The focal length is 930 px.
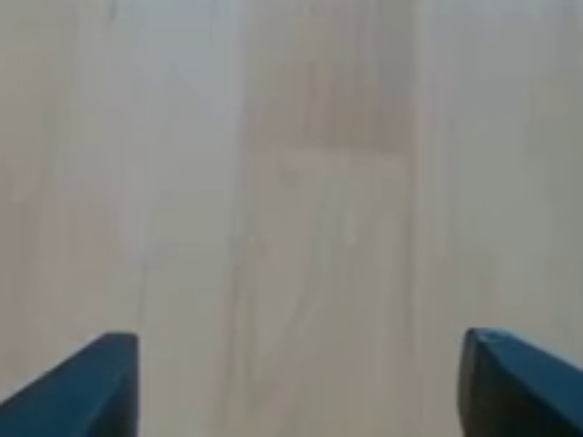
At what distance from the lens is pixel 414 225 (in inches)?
9.85

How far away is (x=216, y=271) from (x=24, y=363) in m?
0.054

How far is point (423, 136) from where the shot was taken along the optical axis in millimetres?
256

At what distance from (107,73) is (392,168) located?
0.262ft

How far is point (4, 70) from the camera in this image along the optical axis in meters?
0.240

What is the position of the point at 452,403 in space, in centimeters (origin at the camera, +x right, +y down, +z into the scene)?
(4.0, 4.7, 24.2)

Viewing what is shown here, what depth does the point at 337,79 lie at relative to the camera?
256 mm

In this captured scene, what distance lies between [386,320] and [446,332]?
0.052 ft

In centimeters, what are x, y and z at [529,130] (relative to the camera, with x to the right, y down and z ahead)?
(6.4, -2.4, 26.2)

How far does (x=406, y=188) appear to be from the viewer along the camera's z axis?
0.252 m

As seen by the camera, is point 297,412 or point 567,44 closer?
point 297,412

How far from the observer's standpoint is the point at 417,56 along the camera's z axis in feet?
0.861

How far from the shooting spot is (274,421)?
23.2 cm

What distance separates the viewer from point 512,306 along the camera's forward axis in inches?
9.83

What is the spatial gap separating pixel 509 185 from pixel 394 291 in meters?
0.044

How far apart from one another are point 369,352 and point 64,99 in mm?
103

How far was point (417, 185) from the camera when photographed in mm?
253

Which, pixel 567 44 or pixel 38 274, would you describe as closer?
pixel 38 274

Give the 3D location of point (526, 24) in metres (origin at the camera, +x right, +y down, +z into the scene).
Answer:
(0.066, -0.055, 0.272)

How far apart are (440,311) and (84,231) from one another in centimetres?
9.4
